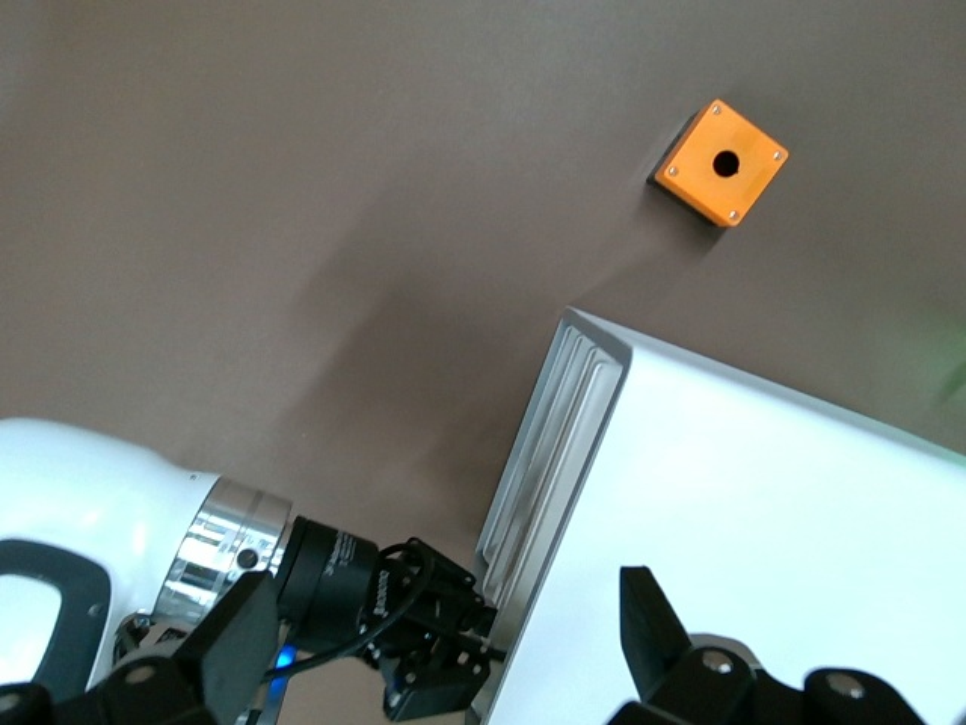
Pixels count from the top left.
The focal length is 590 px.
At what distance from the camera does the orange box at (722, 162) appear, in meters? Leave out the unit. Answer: 0.484
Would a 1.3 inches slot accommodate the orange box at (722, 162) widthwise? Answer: no
